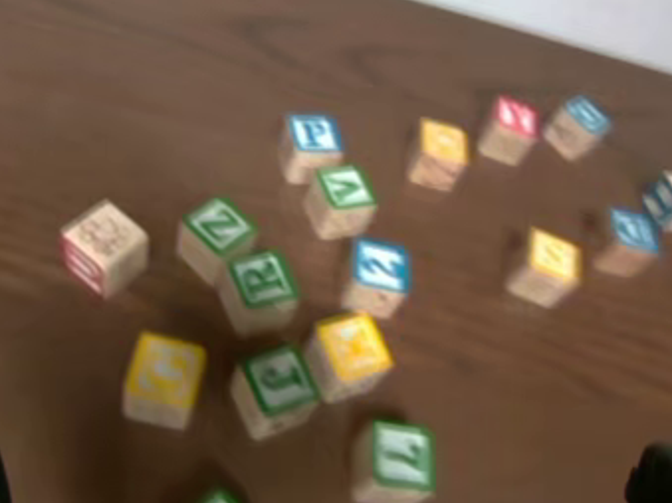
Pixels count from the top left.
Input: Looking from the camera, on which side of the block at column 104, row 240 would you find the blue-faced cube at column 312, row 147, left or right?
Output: right
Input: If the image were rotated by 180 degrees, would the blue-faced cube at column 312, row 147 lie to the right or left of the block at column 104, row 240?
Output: left
